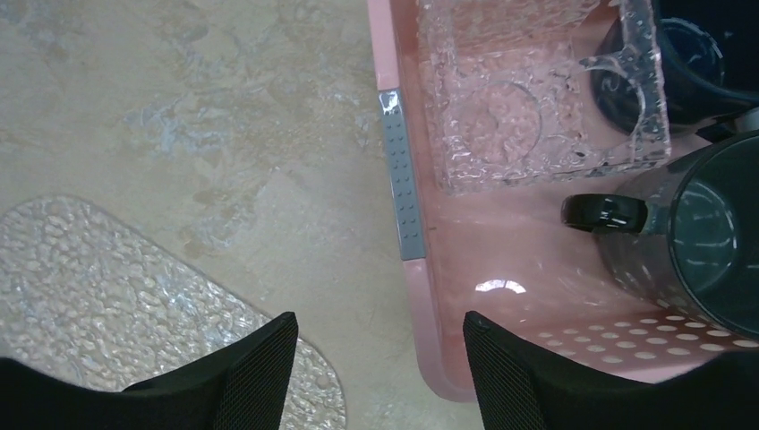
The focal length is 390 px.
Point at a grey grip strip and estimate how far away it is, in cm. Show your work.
Position in the image: (391, 103)
Opposite edges: (388, 91), (414, 258)
Span in the image = sqrt((414 - 388)^2 + (258 - 91)^2) = 169 px
Actual span ≈ 7.8 cm
Depth = focal length * actual span / span in the image = 390 * 7.8 / 169 = 18.0 cm
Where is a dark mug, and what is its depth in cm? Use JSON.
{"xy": [707, 193], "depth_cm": 22.4}
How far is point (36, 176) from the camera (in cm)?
28.3
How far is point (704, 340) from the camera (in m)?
0.186
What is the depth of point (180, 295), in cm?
26.9
